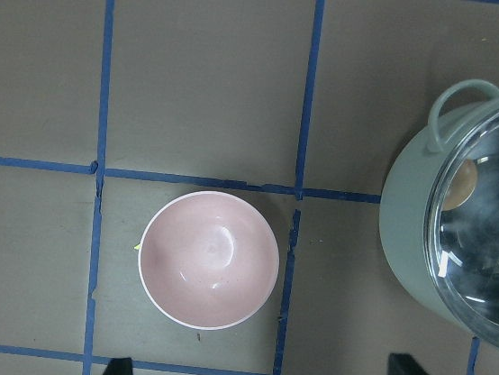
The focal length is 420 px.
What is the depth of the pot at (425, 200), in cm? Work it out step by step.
Physical size ≈ 21.0 cm
Edges: (444, 92), (444, 316)
Size in pixels = 316 − 92 = 224 px
Depth = focal length × physical size / size in pixels = 420 × 21.0 / 224 = 39.4 cm
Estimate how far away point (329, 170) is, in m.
0.492
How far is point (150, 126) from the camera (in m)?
0.492
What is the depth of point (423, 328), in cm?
51.1
